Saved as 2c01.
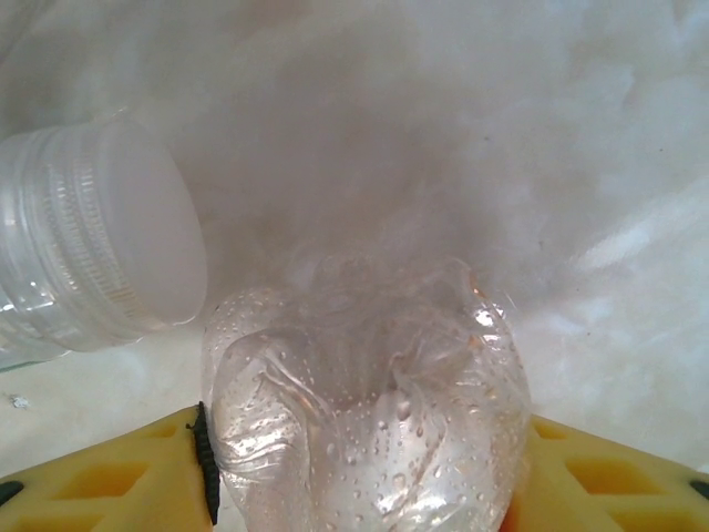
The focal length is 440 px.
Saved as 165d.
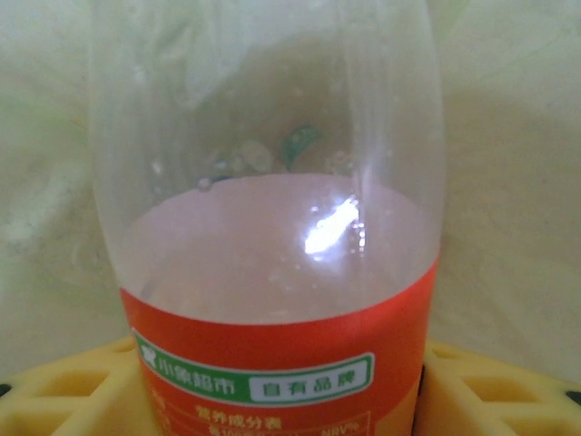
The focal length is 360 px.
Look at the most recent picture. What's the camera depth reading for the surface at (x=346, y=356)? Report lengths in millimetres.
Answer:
54 mm
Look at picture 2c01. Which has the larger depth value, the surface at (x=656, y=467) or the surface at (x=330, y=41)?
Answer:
the surface at (x=330, y=41)
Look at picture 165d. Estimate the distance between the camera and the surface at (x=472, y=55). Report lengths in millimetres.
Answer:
132 mm
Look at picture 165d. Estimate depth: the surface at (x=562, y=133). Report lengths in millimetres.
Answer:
118 mm
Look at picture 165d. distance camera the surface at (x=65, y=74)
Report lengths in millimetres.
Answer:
150 mm
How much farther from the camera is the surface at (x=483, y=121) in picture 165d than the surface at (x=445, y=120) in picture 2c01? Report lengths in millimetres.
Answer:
46 mm
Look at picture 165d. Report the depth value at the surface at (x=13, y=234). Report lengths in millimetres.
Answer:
165 mm
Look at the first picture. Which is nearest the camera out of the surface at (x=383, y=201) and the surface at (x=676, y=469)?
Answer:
the surface at (x=676, y=469)
